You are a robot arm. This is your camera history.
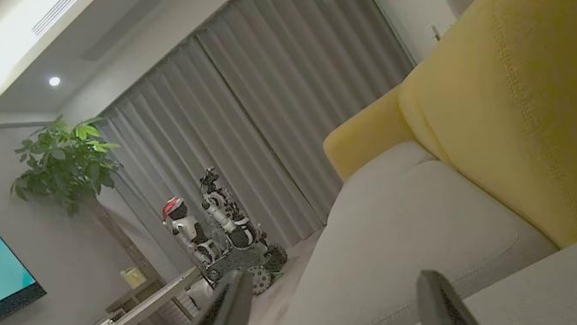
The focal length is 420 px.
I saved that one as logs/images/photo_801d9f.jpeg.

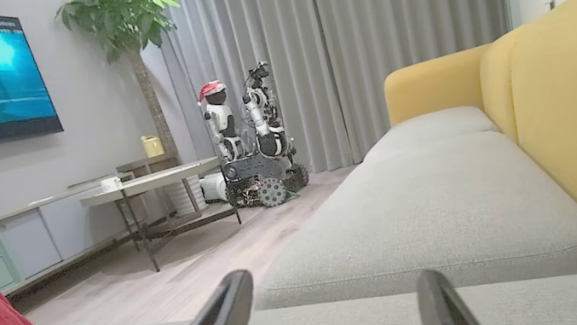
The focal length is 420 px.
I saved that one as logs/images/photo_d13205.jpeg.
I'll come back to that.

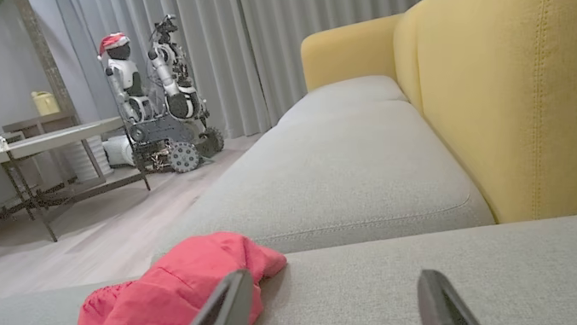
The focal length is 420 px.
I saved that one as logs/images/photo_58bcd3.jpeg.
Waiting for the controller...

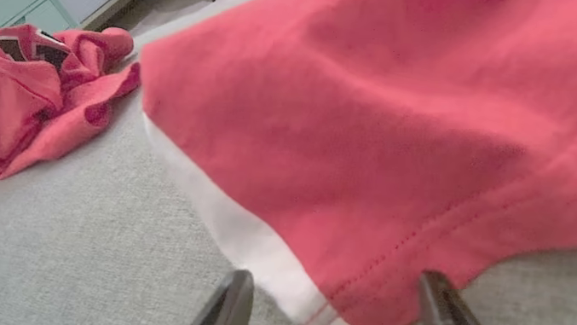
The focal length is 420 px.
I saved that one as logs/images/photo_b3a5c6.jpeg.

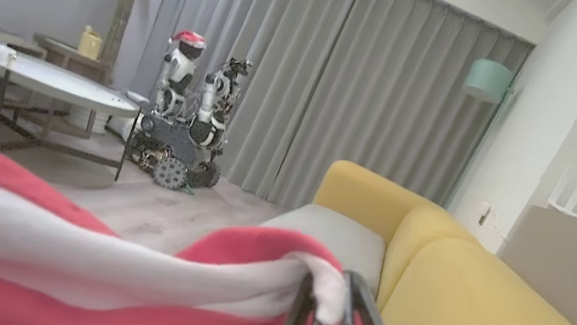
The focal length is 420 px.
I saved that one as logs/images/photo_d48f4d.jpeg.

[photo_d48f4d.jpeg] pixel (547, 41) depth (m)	2.9
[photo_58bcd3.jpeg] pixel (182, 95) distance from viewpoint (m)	3.1
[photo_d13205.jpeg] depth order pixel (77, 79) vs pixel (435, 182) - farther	pixel (77, 79)
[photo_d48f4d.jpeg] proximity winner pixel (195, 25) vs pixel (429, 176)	pixel (429, 176)
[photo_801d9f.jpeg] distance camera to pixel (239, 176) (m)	4.1
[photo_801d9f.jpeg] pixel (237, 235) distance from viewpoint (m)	3.2
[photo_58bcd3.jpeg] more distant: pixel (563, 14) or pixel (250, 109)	pixel (250, 109)
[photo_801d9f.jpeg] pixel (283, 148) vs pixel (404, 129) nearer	pixel (404, 129)
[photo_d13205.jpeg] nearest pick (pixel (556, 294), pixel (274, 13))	pixel (556, 294)
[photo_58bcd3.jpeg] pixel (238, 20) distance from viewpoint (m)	3.7
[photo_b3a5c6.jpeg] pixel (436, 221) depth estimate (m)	0.1
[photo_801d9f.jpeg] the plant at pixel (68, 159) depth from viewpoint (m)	3.5
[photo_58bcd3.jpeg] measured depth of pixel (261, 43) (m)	3.8
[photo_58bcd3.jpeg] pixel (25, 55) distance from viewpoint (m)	3.5
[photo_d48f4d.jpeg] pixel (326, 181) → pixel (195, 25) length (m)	2.0
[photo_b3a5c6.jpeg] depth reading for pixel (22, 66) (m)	0.3
